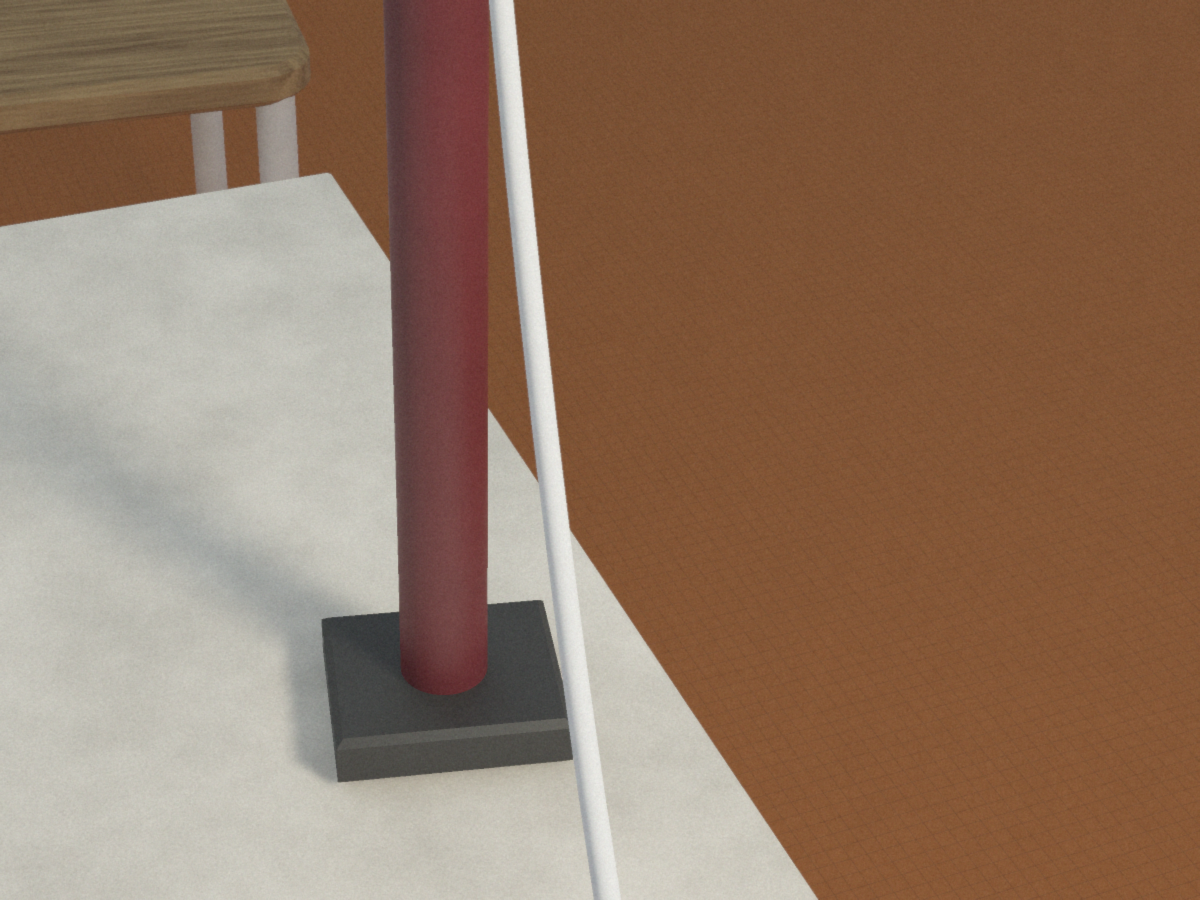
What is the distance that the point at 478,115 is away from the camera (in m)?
0.501

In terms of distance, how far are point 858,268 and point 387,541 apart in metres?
1.669

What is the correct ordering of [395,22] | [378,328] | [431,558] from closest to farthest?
1. [395,22]
2. [431,558]
3. [378,328]

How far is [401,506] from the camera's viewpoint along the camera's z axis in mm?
563

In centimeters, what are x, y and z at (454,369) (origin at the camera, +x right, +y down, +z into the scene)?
(-3.4, -1.9, 53.5)

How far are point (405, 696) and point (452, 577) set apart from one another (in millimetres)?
41

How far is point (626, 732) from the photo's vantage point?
60.5 centimetres

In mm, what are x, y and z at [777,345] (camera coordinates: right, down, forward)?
(170, -100, 2169)

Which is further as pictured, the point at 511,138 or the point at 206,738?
the point at 206,738

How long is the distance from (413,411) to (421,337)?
2.2 cm

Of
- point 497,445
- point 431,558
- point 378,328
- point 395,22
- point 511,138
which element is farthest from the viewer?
point 378,328

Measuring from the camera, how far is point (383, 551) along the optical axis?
26.23 inches

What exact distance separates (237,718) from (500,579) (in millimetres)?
92

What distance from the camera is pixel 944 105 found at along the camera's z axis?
2604 millimetres

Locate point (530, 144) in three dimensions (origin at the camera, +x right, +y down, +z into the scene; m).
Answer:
(-0.076, -0.336, 2.494)

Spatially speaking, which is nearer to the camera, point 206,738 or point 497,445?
point 206,738

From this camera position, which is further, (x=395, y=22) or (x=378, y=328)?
(x=378, y=328)

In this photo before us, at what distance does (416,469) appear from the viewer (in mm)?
552

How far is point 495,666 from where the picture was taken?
602mm

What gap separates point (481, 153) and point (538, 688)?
15.6 centimetres

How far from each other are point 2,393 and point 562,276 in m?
1.550

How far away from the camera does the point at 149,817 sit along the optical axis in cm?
57.3

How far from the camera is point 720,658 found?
1.787 metres
